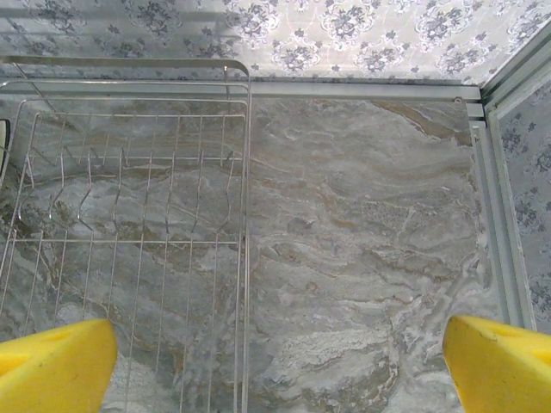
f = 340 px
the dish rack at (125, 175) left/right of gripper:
left
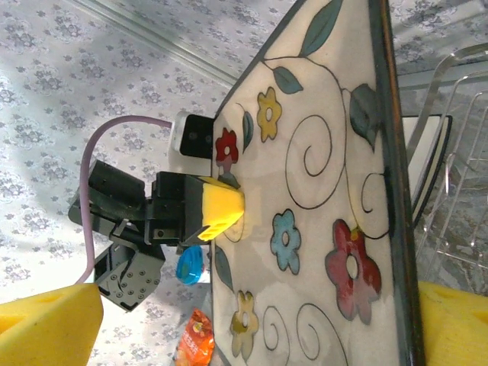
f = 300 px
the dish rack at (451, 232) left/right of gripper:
right
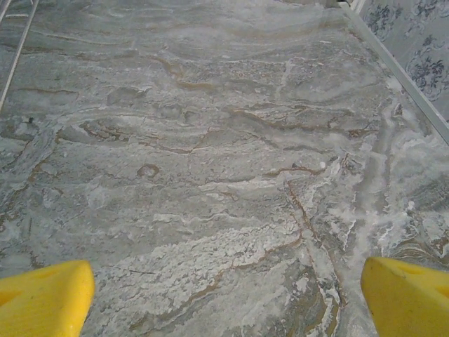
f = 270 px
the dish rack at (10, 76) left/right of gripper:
left
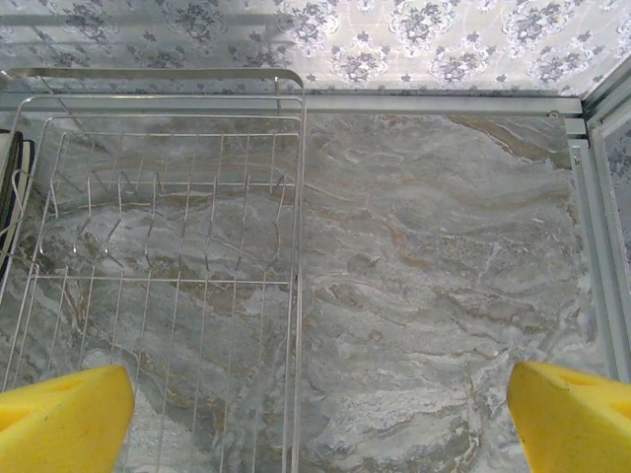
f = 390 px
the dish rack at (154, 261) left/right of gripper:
left
